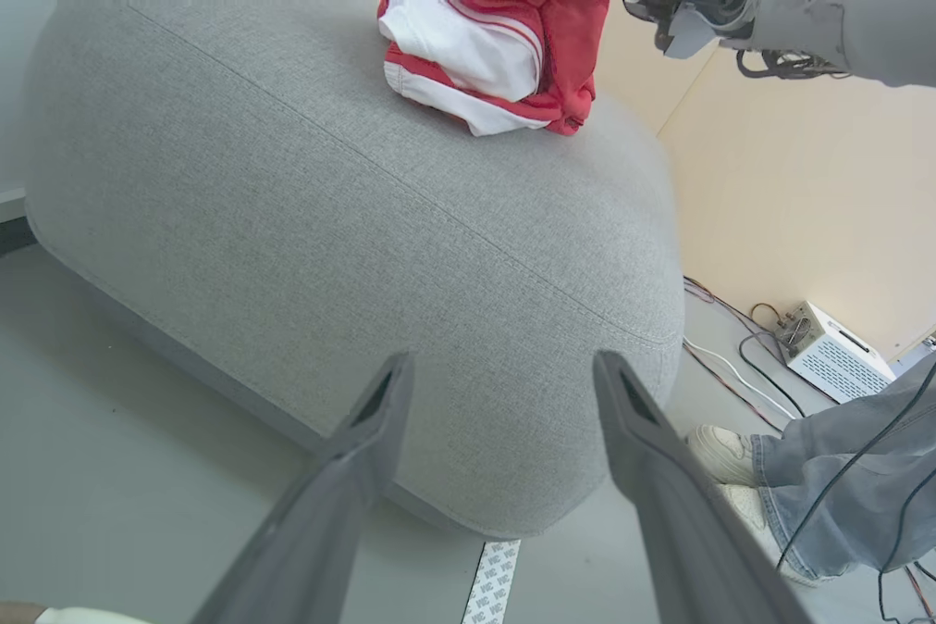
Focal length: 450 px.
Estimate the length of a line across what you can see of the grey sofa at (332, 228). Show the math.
True size ≈ 53.7 cm
Opposite edges: (25, 99), (677, 374)
Size in the image = sqrt((677 - 25)^2 + (374 - 99)^2) = 708 px
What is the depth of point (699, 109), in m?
1.135
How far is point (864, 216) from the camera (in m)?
1.173
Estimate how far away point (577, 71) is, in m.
0.366
